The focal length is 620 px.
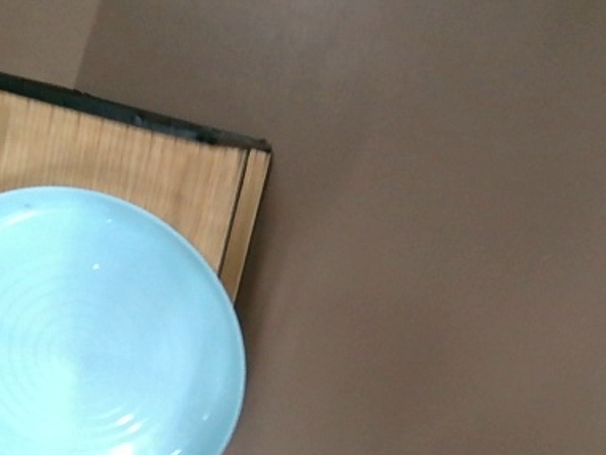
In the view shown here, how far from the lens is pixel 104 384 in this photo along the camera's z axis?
1.069ft

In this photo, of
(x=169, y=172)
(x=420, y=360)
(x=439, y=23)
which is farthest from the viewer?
(x=420, y=360)

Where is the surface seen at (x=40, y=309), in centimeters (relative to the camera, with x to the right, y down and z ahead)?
(-13.2, 4.2, 31.9)

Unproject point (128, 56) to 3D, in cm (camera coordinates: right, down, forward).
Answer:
(-12.9, -12.7, 47.3)

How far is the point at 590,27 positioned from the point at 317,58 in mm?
210

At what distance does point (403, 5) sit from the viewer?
46.0cm

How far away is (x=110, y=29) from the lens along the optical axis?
1.545 feet

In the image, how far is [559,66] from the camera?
46.2 cm

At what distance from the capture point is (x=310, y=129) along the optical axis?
0.477 metres

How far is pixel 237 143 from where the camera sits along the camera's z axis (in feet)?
1.036

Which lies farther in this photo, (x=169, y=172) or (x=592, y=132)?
(x=592, y=132)

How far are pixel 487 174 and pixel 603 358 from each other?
186mm

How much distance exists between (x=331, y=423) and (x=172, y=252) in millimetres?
270

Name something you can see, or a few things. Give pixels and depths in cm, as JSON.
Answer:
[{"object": "plate", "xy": [59, 344], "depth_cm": 32.3}]

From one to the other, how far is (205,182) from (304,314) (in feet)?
0.696

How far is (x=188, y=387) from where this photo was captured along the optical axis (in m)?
0.324

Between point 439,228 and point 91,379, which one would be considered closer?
point 91,379

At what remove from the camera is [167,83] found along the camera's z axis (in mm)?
475
